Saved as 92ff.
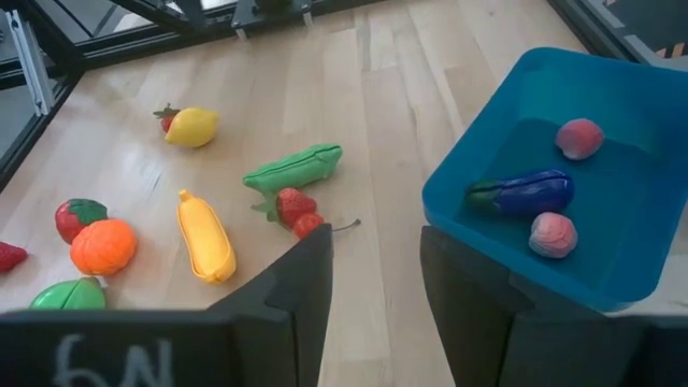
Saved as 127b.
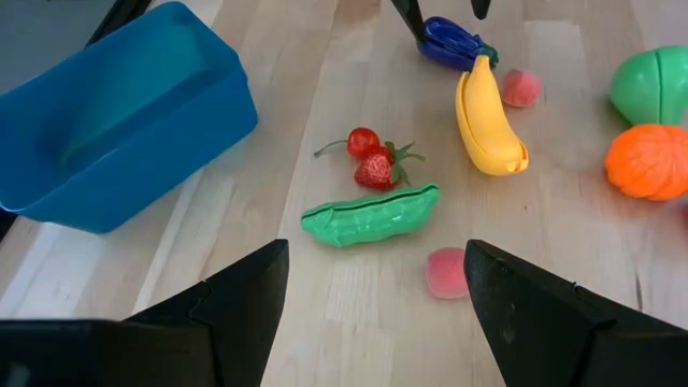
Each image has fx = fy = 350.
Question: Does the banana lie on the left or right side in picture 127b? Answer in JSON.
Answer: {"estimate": "right"}

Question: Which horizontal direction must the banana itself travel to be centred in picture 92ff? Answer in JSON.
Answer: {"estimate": "right"}

